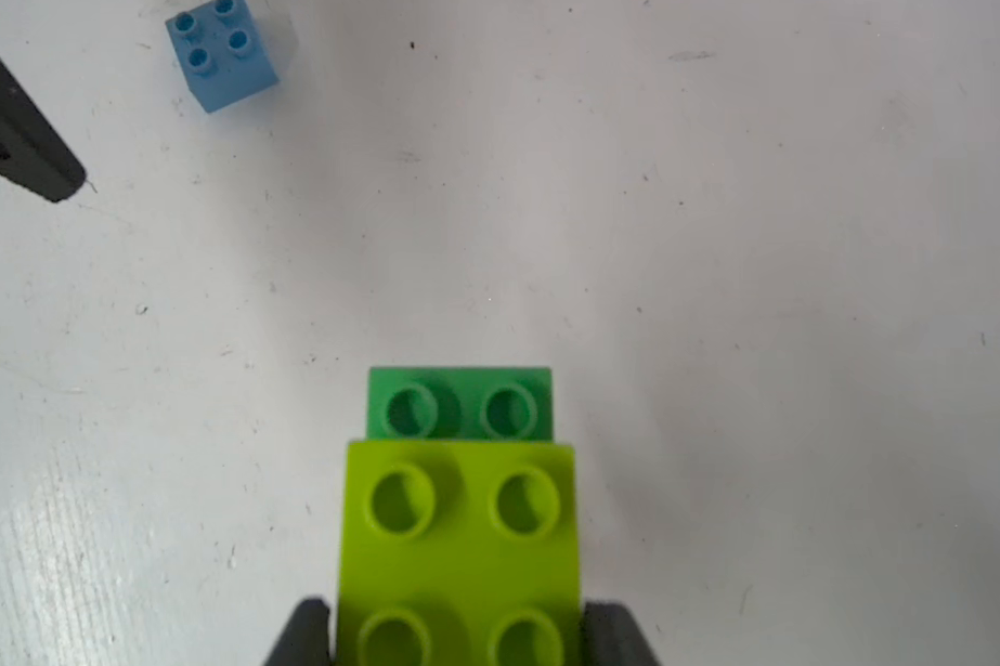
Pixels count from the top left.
Input: Looking from the camera, on which side of the blue brick at pixel 223,50 would you find the lime brick at pixel 462,567, left or right?
Output: Right
Input: To slide the lime brick at pixel 462,567 until it touches the blue brick at pixel 223,50, which way, left or right, must the lime brick at pixel 462,567 be pushed as seen in the image?
Output: Left
Input: A helper must lay a rope straight from the camera to one object. Which requires the longest rope, the blue brick at pixel 223,50 or the lime brick at pixel 462,567?
Output: The blue brick
